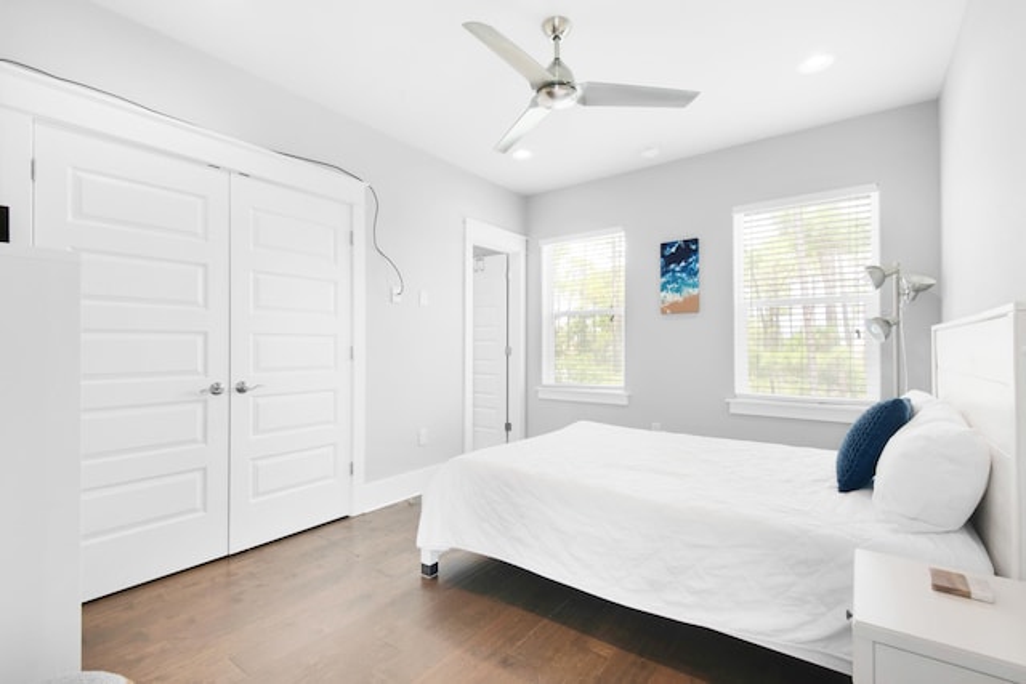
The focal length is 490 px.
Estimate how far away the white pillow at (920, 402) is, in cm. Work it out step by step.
Endpoints: (903, 394), (928, 418)
Real span ≈ 14.8 cm
Apparent span = √((928 - 903)² + (418 - 394)²) = 35 px
Distance from the camera = focal length × real span / apparent span = 490 × 14.8 / 35 = 207.2 cm
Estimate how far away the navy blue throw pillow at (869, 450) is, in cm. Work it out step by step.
Endpoints: (895, 397), (839, 492)
Real span ≈ 42.2 cm
Apparent span = √((895 - 839)² + (492 - 397)²) = 110 px
Distance from the camera = focal length × real span / apparent span = 490 × 42.2 / 110 = 188.0 cm
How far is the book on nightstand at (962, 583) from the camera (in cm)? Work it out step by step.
Endpoints: (930, 577), (993, 593)
Real span ≈ 14.7 cm
Apparent span = √((993 - 930)² + (593 - 577)²) = 65 px
Distance from the camera = focal length × real span / apparent span = 490 × 14.7 / 65 = 110.8 cm
